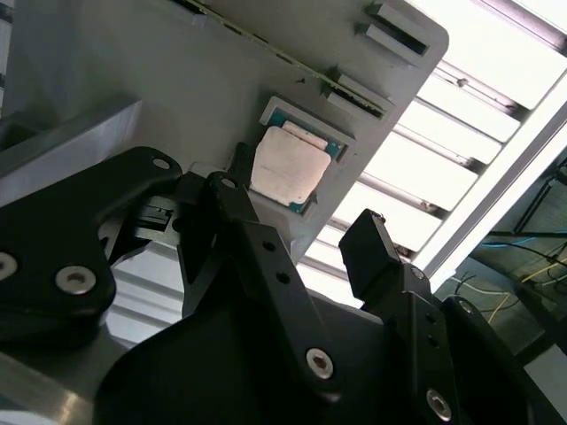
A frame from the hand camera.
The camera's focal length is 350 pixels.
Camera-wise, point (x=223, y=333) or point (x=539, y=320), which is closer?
Point (x=223, y=333).
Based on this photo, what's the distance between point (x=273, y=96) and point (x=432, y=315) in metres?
Around 0.143 meters.
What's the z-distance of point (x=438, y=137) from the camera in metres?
Around 0.225 meters.
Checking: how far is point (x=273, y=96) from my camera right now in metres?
Around 0.195 meters.
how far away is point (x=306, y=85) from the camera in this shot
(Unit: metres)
Around 0.204 meters.
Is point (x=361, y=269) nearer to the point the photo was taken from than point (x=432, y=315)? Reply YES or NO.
NO.
